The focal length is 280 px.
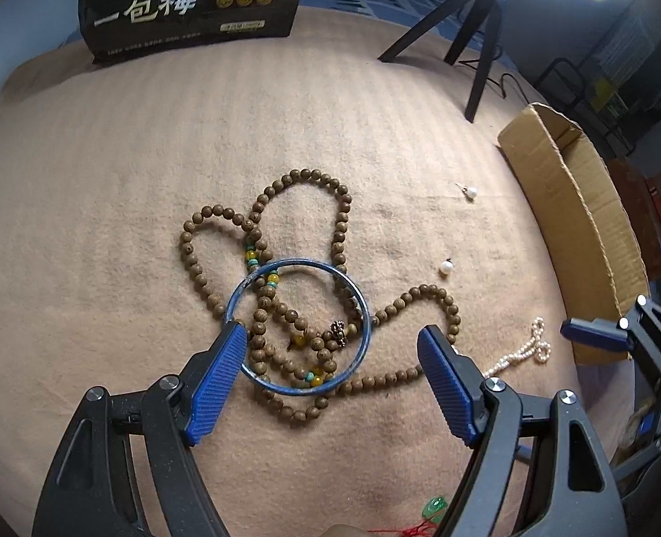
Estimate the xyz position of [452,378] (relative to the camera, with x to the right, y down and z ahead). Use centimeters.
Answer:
(3.9, 3.5, 7.8)

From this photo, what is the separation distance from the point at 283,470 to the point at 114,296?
0.422 feet

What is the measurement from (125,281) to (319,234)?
0.12m

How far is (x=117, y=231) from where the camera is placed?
0.13 m

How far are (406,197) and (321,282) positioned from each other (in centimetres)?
8.6

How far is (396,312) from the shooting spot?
15.0 cm

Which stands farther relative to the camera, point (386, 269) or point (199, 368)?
point (386, 269)

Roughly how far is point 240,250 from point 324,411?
95 mm

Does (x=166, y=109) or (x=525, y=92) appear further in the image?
(x=525, y=92)

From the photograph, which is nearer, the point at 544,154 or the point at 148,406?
the point at 148,406

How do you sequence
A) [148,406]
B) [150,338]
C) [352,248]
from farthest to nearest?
[352,248] > [150,338] > [148,406]

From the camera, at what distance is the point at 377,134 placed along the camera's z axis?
195mm

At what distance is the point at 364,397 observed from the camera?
0.443 feet

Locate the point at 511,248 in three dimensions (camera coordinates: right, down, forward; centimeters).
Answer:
(14.7, -1.4, 19.1)

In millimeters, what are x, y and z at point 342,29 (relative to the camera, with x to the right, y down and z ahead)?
(16, -296, 252)

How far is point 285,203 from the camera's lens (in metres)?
0.16

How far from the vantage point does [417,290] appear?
15.6cm

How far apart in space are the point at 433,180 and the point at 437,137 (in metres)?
0.06

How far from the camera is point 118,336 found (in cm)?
11.4

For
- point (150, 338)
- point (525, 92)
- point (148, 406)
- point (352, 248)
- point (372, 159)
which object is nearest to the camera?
point (148, 406)

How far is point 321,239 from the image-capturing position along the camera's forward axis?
0.516 feet

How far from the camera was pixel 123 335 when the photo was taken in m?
0.12

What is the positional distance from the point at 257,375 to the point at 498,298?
165mm
